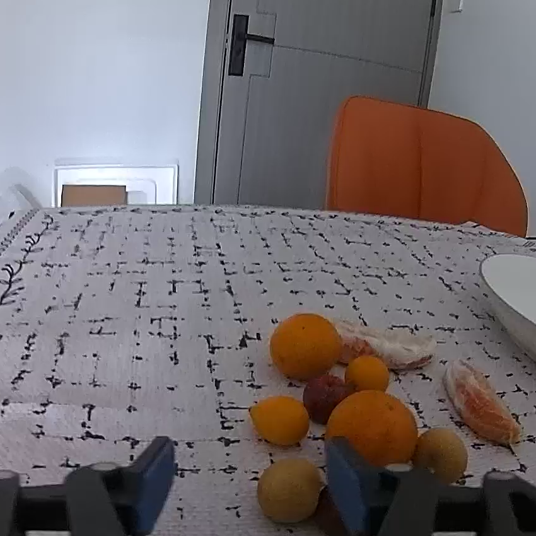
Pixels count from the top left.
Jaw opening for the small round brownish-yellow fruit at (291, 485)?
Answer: Around 2.4 centimeters across.
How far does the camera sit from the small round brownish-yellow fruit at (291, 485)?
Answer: 17.2 centimeters.
